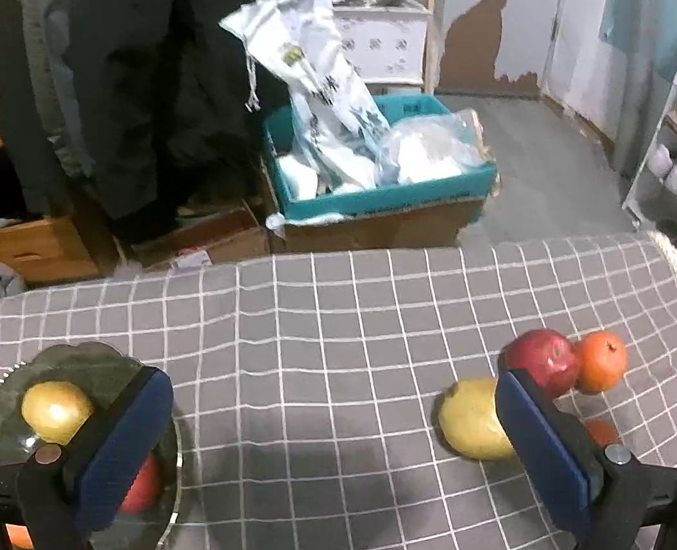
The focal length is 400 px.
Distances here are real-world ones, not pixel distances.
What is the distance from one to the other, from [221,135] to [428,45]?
0.465 meters

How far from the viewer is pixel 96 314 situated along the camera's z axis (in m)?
0.374

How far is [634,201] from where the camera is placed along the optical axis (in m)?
1.097

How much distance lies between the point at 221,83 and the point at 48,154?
32.4 cm

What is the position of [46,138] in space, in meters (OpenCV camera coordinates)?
(-0.482, -0.218, 0.489)

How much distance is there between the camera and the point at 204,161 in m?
0.661

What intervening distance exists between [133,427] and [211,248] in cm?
70.6

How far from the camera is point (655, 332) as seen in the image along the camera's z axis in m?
0.371

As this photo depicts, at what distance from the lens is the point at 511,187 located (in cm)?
117.6

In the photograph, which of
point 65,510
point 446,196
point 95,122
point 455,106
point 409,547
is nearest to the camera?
point 65,510

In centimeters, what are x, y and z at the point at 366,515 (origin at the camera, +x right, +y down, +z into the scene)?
(2.3, 18.9, 26.7)

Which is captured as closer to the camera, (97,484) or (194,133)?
(97,484)

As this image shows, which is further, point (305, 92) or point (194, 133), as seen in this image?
point (194, 133)

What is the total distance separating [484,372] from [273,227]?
360 mm

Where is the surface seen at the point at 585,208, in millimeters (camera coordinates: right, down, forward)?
(836, -213, 1128)

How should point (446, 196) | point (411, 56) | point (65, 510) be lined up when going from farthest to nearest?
point (411, 56)
point (446, 196)
point (65, 510)

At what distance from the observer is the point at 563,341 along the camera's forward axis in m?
0.320

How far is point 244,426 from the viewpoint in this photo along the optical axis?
29.9 cm

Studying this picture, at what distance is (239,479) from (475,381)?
20.4cm

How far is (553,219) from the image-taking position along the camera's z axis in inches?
42.56

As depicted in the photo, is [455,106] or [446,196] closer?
[446,196]

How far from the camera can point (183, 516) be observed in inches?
10.11

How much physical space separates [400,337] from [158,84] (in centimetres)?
51.1
